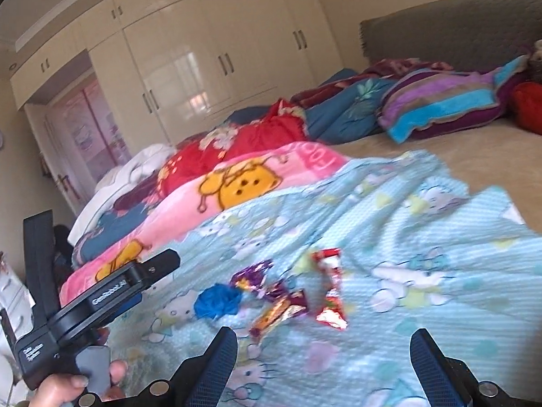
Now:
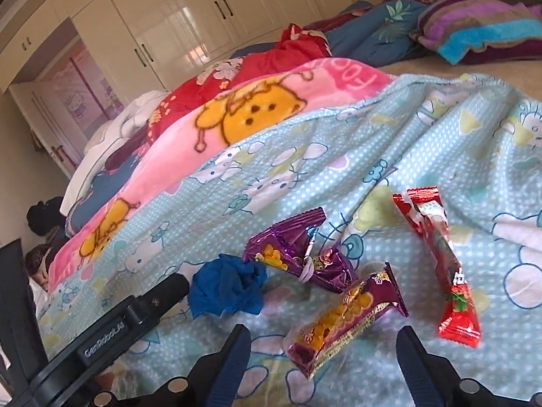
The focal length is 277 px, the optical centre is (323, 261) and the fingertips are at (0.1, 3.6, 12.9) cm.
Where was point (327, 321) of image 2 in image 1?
[267, 314]
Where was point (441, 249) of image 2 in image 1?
[328, 281]
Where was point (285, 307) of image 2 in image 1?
[249, 312]
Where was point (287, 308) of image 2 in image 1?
[250, 312]
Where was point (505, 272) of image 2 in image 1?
[371, 294]
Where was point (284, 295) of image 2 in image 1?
[250, 306]
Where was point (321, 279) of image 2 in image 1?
[269, 297]
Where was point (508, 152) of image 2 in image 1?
[401, 220]
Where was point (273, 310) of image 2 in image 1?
[243, 314]
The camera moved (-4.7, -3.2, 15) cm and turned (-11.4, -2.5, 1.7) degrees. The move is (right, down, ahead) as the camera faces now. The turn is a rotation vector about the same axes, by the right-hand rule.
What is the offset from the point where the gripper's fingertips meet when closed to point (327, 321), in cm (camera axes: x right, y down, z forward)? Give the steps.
In image 1: (267, 314)
Lens distortion: small
Corrected for the turn = (267, 314) rotated by (11.4, 2.5, -1.7) degrees = (281, 259)
Disparity in y = 259 - 321 = -62 px
Pixels from centre = 259 - 261 = -2 px
Depth = (focal length × move down - pixels from centre × move ahead) / disparity = (277 × (-3.2) - (-2) × 15) / (-62) = (-886.4 - (-30)) / (-62) = -856.4 / (-62) = 13.8 cm
Right of the camera = (x - centre x) × depth / focal length = (327 - 323) × 13.8 / 277 = 0.2 cm
Down from the camera = (y - centre y) × depth / focal length = (321 - 261) × 13.8 / 277 = 3.0 cm
Offset = (right, down, depth) - fingertips = (0.2, 3.0, 13.8) - (0.1, 3.6, 12.9) = (0.1, -0.6, 0.9) cm
Would the fingertips close on that exact spot? maybe
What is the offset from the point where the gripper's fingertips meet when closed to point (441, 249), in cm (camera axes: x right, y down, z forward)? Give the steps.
In image 1: (328, 281)
Lens distortion: small
Corrected for the turn = (328, 281) rotated by (11.4, 2.5, -1.7) degrees = (340, 225)
Disparity in x = 340 - 441 = -101 px
Pixels from centre = 340 - 323 = 17 px
Depth = (focal length × move right - pixels from centre × move ahead) / disparity = (277 × (-4.7) - 17 × 15) / (-101) = (-1301.9 - 255) / (-101) = -1556.9 / (-101) = 15.4 cm
Right of the camera ≈ 7.0 cm
Down from the camera ≈ -0.7 cm
Offset = (right, down, depth) - fingertips = (7.0, -0.7, 15.4) - (0.1, 3.6, 12.9) = (6.9, -4.3, 2.5) cm
Would the fingertips close on that exact spot? no
